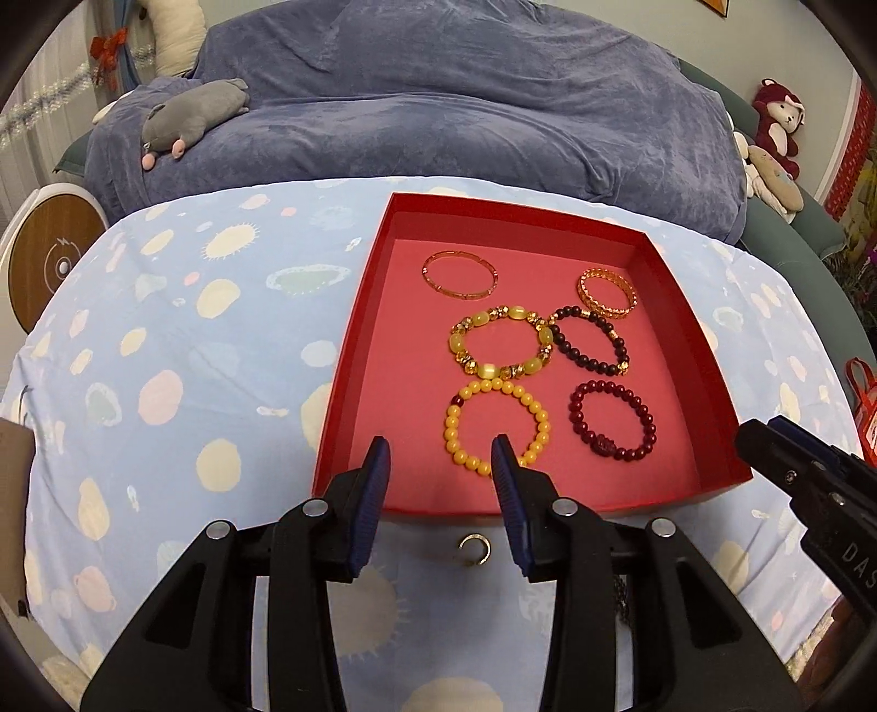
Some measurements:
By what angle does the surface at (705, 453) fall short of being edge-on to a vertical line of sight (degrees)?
1 degree
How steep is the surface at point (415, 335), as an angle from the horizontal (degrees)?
1 degree
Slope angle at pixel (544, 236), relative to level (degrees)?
86 degrees
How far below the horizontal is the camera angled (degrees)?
54 degrees
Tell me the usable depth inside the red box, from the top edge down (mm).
44 millimeters
